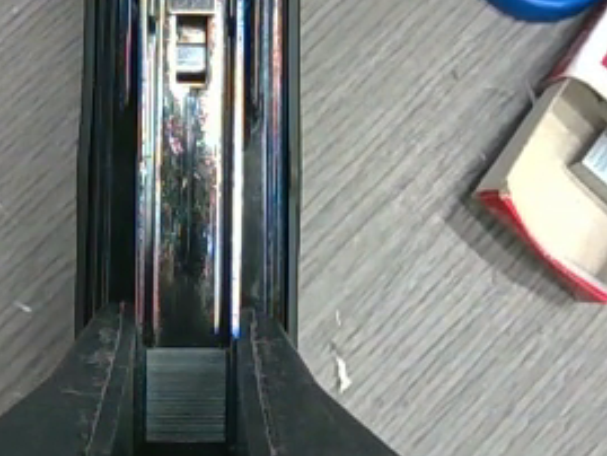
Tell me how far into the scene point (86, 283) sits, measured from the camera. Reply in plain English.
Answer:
The depth is 15.8 centimetres.
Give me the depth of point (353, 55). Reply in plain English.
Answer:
Approximately 20.9 centimetres.
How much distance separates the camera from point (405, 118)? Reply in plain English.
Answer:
Maybe 21.0 centimetres.
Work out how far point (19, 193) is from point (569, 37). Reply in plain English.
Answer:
Estimated: 13.5 centimetres.
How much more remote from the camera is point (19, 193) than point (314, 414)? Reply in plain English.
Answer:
The gap is 9.2 centimetres.
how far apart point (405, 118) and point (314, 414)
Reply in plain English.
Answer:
I'd say 12.3 centimetres.
